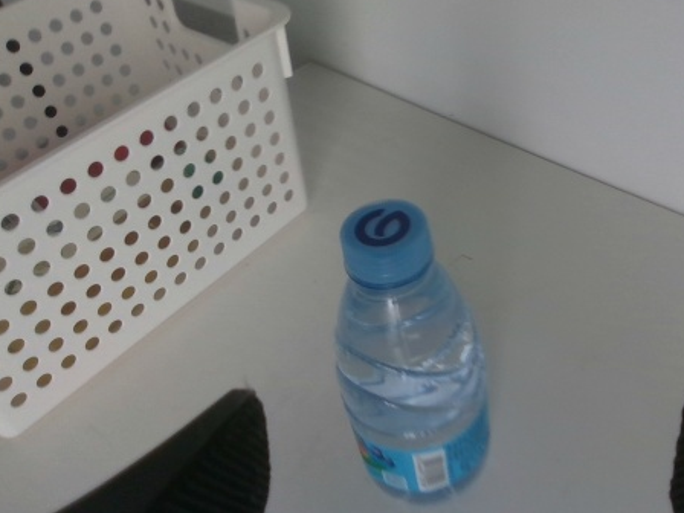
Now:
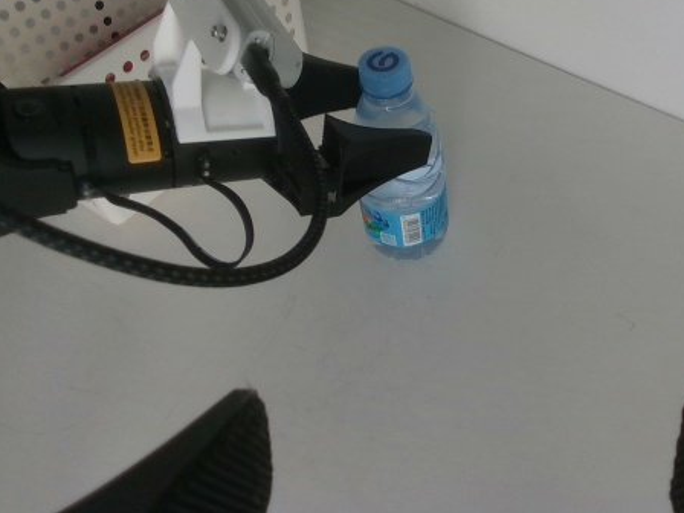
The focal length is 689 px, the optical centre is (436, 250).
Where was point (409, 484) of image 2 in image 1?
out of view
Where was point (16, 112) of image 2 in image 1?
moved
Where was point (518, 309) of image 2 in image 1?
out of view
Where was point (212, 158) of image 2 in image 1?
moved
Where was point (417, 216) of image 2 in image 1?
[440, 452]
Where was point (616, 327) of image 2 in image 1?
out of view
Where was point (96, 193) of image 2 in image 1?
moved
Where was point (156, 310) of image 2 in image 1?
out of view
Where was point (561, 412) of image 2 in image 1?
out of view
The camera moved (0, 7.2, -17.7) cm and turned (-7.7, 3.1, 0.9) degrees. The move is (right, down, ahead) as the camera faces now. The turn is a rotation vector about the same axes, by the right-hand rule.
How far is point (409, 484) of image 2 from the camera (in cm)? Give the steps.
Match in image 1: out of view, so can't triangulate
Estimated depth ≈ 42.9 cm
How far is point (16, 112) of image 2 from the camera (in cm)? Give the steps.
Match in image 1: it moved, so can't triangulate
Estimated depth ≈ 30.6 cm
